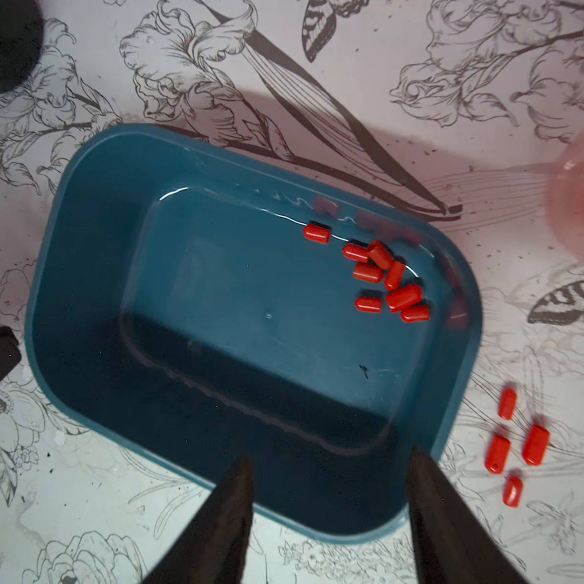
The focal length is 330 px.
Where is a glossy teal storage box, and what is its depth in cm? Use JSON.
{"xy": [202, 343], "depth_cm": 24.5}
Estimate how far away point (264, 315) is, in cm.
23.8
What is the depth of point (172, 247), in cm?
24.6
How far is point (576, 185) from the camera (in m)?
0.209
